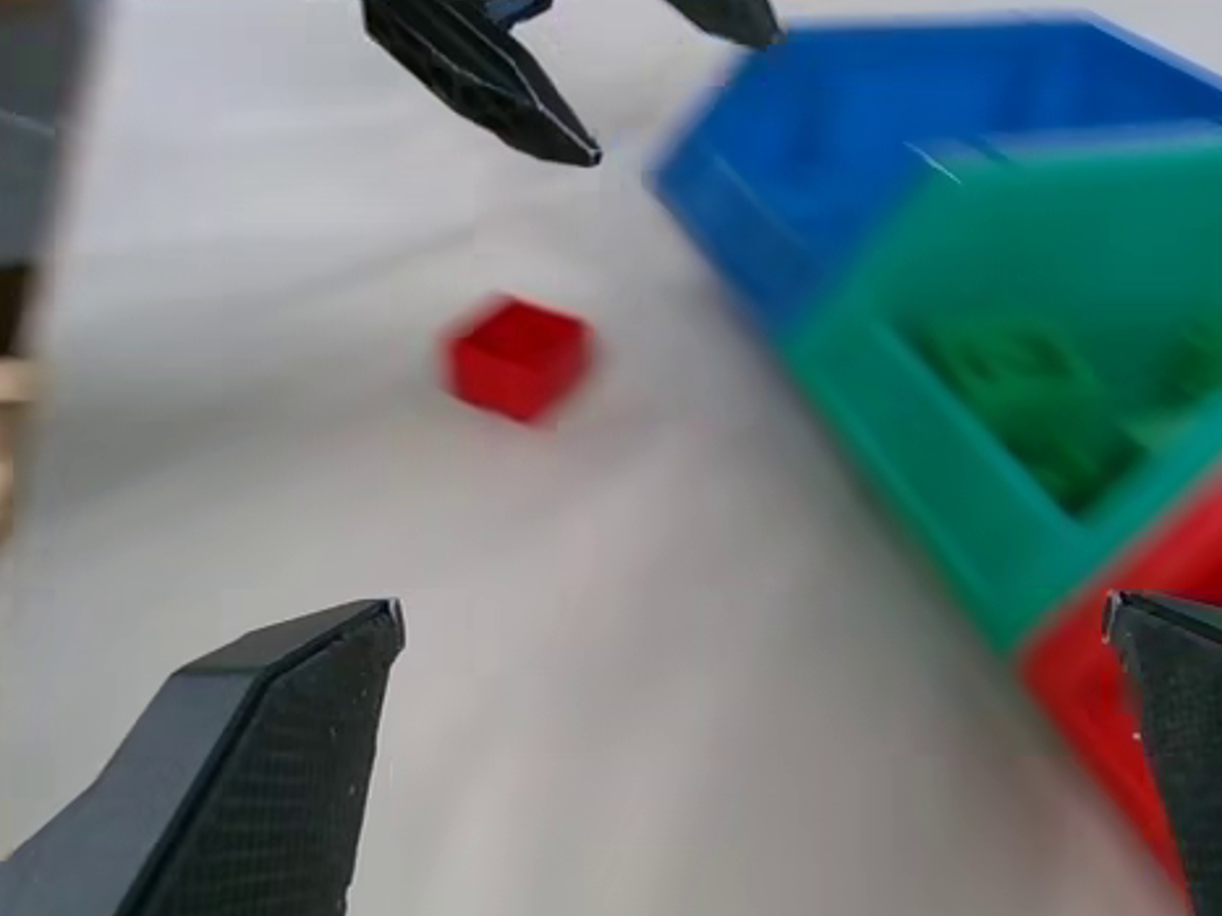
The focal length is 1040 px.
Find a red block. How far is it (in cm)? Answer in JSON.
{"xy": [519, 362], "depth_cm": 30.2}
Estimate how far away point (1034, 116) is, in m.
0.39
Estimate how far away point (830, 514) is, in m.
0.27
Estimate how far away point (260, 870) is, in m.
0.07
